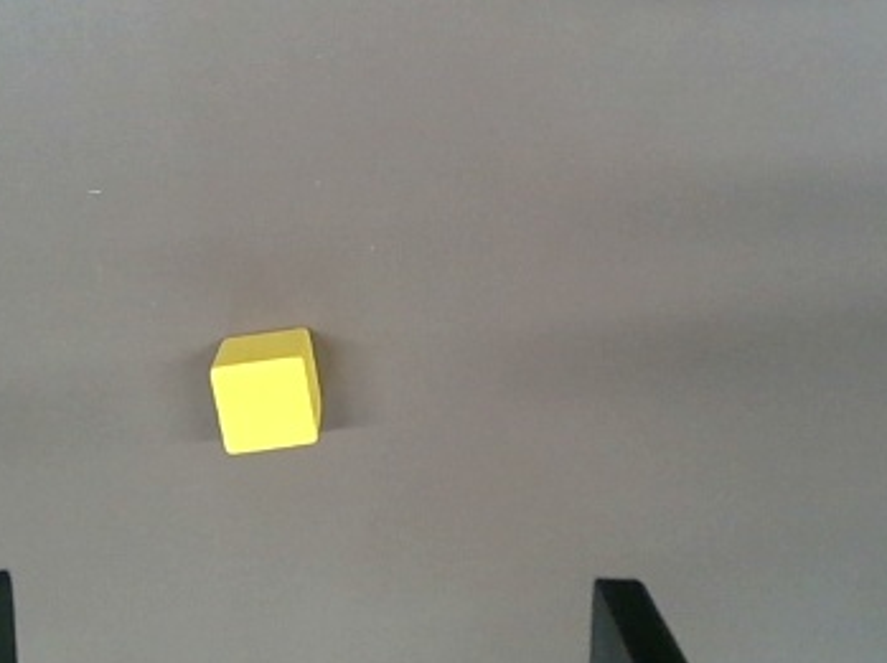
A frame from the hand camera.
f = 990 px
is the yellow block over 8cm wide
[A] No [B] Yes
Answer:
A
